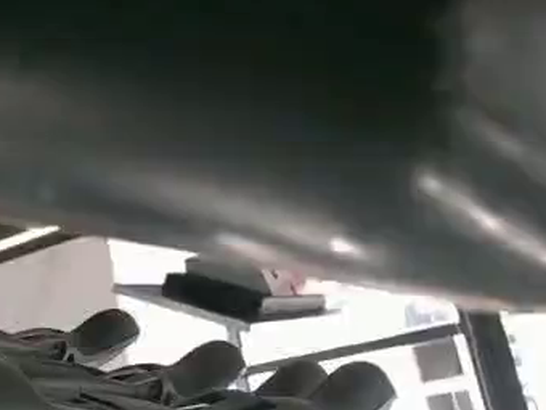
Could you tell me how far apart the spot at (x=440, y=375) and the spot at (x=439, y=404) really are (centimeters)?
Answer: The distance is about 14.5 cm.
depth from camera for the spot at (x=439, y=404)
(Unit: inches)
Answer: The depth is 142.6 in.
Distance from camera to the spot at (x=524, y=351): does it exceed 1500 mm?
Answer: Yes.
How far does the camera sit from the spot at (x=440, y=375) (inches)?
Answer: Approximately 143.1 in.
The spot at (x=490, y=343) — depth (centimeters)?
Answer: It's 340.6 cm away.
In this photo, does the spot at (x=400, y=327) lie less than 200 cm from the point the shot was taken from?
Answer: No.
